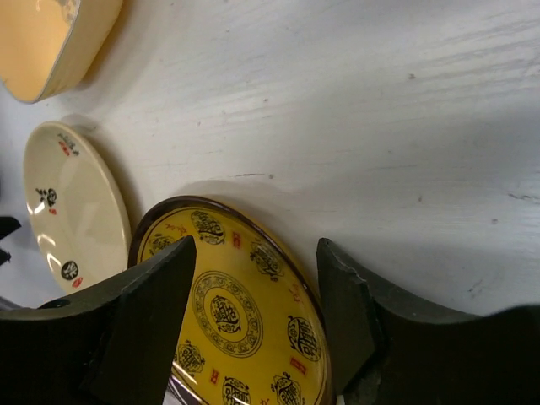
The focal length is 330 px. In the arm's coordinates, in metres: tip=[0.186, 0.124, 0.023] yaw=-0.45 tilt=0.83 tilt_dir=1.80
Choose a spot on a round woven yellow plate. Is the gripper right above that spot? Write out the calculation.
Round woven yellow plate: pixel (251, 348)
Spot straight below the gripper: (262, 240)
Gap right in the image ≈ -0.010 m
Gap up in the image ≈ -0.067 m
Image right, in the arm's axes = (cos(yaw), sin(yaw)) = (cos(-0.45), sin(-0.45)) = (0.900, -0.435)
Image up, in the arm's axes = (-sin(yaw), cos(yaw)) = (0.435, 0.900)
Move = gap right * image right + gap up * image up = -0.010 * (0.900, -0.435) + (-0.067) * (0.435, 0.900) = (-0.038, -0.056) m
Target = tip + move = (0.186, 0.124) + (-0.038, -0.056) = (0.148, 0.068) m
Length of the move = sqrt((-0.038)^2 + (-0.056)^2) = 0.068 m
Lined up (within 0.02 m)? 0.068 >= 0.02, so no
